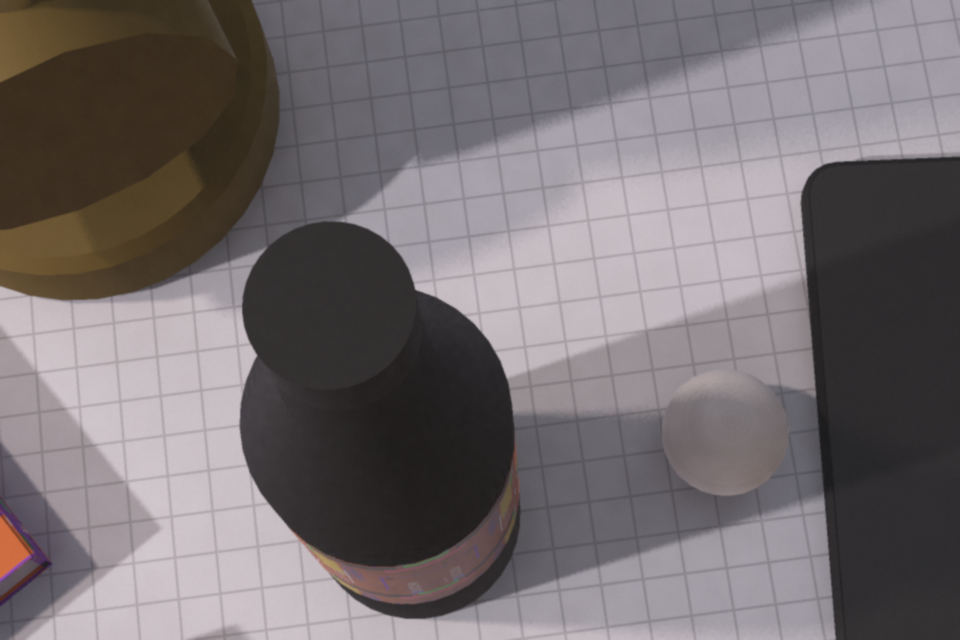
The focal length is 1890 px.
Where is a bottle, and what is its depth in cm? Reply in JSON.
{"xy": [378, 423], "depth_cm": 35.3}
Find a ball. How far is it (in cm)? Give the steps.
Position in the image: (725, 432)
Endpoints: (662, 432), (788, 432)
Apparent span = 788 - 662 = 126 px
Real span ≈ 3.5 cm
Depth = focal length * real span / apparent span = 1890 * 3.5 / 126 = 52.5 cm
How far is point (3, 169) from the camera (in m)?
0.47
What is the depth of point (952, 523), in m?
0.53
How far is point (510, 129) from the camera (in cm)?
57.7
